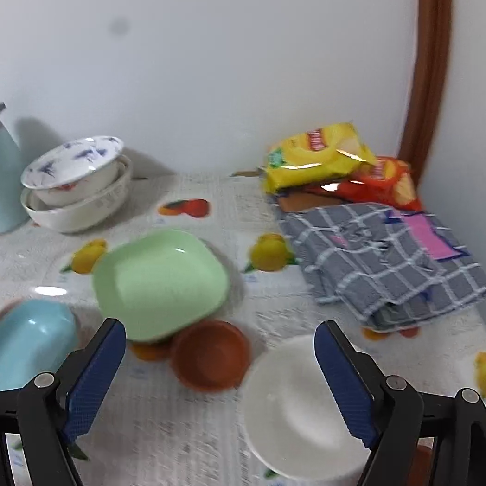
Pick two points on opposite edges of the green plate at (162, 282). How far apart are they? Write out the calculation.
Physical size ≈ 14.7 cm
Edges: (101, 312), (214, 255)
Apparent size = √((214 − 101)² + (312 − 255)²) = 127 px
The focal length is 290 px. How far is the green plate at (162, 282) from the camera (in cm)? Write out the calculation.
Depth = focal length × physical size / apparent size = 290 × 14.7 / 127 = 33.6 cm
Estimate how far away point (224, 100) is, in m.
0.465
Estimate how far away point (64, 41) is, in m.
0.347
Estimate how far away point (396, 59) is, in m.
0.404
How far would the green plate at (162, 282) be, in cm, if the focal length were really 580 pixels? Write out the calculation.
Depth = focal length × physical size / apparent size = 580 × 14.7 / 127 = 67.1 cm
